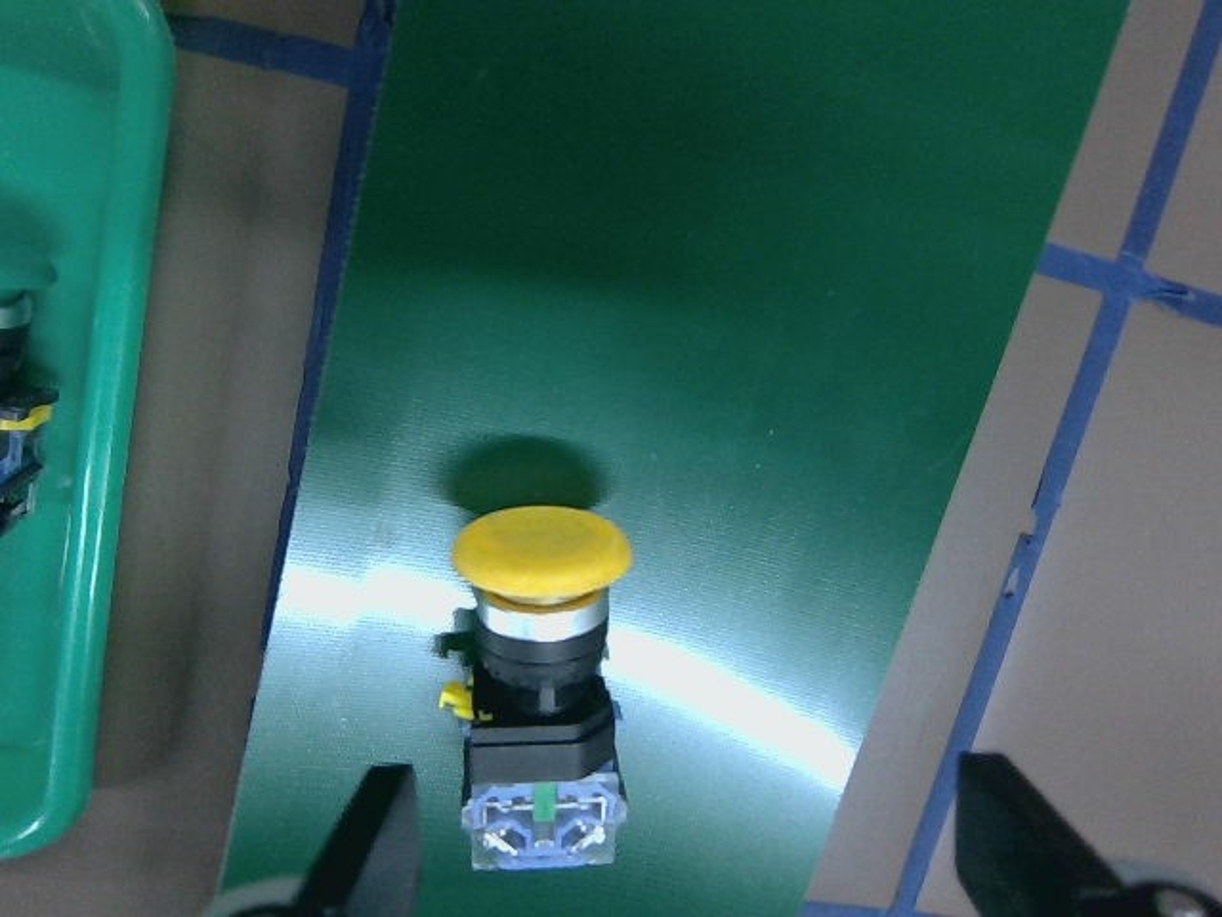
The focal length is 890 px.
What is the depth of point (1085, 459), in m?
0.30
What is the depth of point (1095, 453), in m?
0.30
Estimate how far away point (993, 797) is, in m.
0.13
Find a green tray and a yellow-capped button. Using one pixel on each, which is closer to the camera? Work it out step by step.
Green tray: at (86, 65), depth ~ 23.0 cm
Yellow-capped button: at (537, 554), depth ~ 18.6 cm
Compare the depths: 18.6 < 23.0
Answer: yellow-capped button
